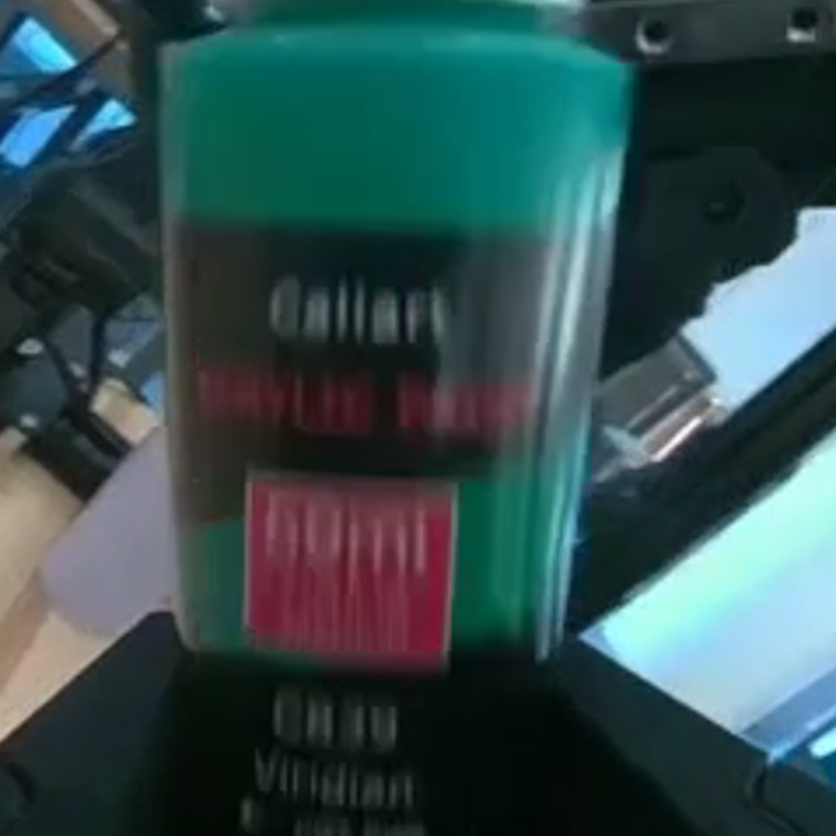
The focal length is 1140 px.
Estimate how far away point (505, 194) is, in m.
0.07
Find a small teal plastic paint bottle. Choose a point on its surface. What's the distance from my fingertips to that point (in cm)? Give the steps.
Where the fingertips would meet: at (368, 649), depth ≈ 11.0 cm
Small teal plastic paint bottle: at (390, 120), depth ≈ 7.2 cm
Ahead = object depth − fingertip depth = 7.2 − 11.0 = -3.8 cm
Right of the fingertips ≈ -0.2 cm
Down from the fingertips ≈ -4.0 cm
Straight-line distance = √(ahead² + right² + down²) = √((-3.8)² + (-0.2)² + (-4.0)²) = 5.5 cm
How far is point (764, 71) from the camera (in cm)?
16.6
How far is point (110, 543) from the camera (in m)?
0.59
